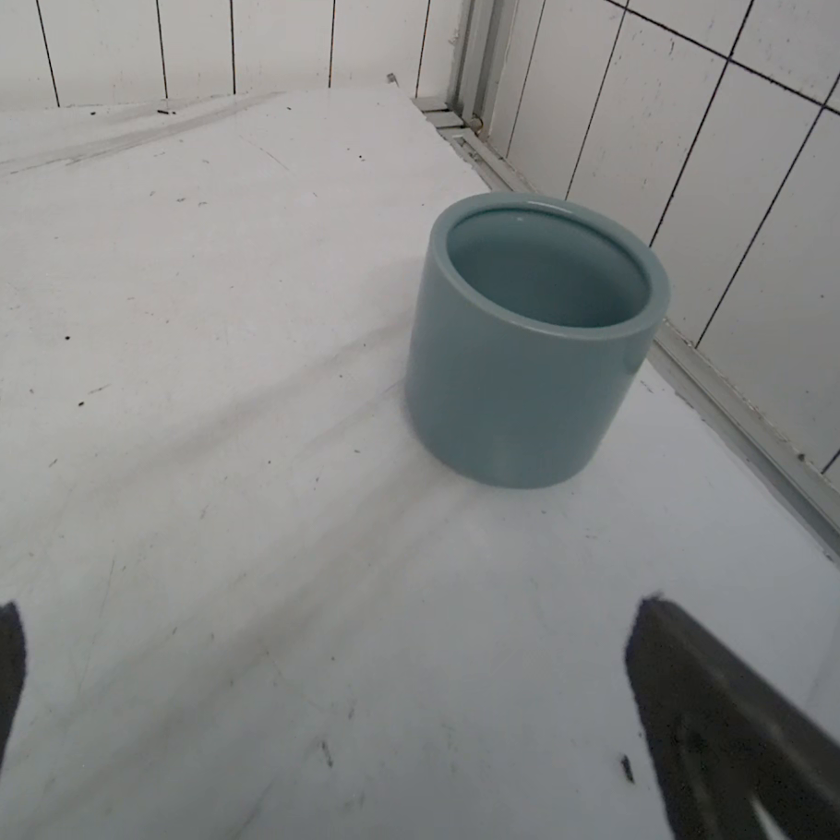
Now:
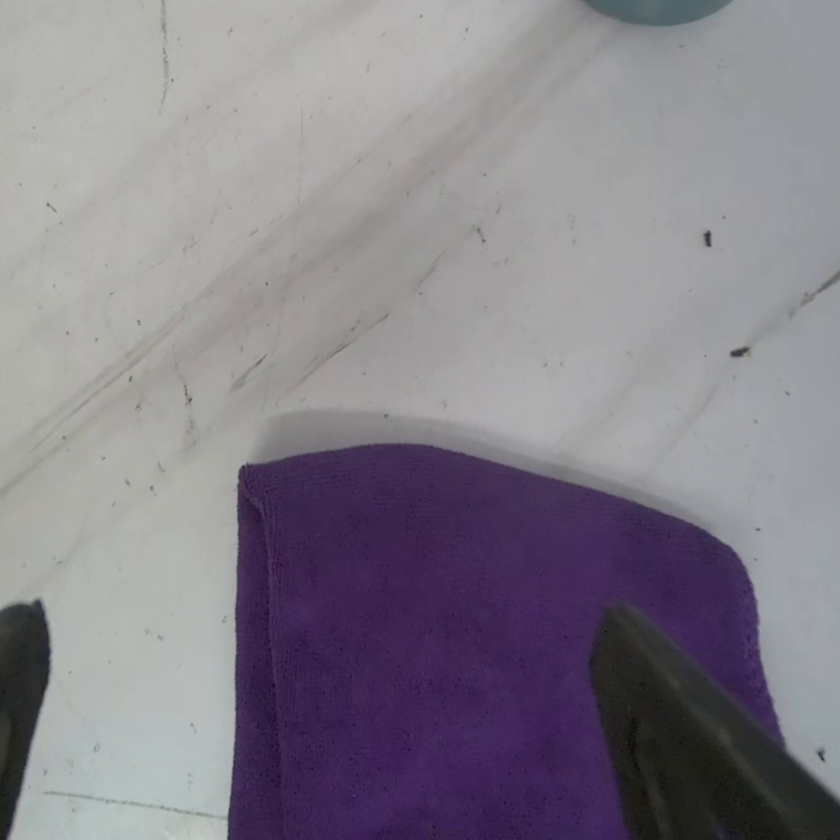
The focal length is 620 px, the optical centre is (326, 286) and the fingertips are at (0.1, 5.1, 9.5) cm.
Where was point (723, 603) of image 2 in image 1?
out of view
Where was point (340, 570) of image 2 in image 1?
out of view
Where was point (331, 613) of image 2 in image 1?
out of view
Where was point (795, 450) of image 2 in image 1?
out of view
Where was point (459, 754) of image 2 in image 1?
out of view
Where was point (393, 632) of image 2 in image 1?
out of view
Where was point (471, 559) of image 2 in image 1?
out of view
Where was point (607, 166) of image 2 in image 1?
[484, 652]
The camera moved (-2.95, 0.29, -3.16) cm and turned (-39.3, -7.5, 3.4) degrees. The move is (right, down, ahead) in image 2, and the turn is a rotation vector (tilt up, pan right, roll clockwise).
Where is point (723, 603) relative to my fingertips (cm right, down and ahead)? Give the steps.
Match in image 1: out of view, so can't triangulate
Estimated depth ≈ 18.8 cm
Right of the camera ≈ 12.1 cm
Down from the camera ≈ 9.0 cm
Offset = (right, down, depth) − fingertips = (12.1, 9.0, 18.8) − (0.1, 5.1, 9.5) = (12.0, 3.9, 9.3) cm
Would closing now pinch that exact spot? no
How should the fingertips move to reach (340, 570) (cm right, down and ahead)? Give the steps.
Match in image 1: out of view, so can't triangulate
Estimated depth ≈ 19.6 cm
Right of the camera ≈ 0.4 cm
Down from the camera ≈ 8.4 cm
Offset = (right, down, depth) − fingertips = (0.4, 8.4, 19.6) − (0.1, 5.1, 9.5) = (0.3, 3.3, 10.1) cm
Would closing now pinch that exact spot? no
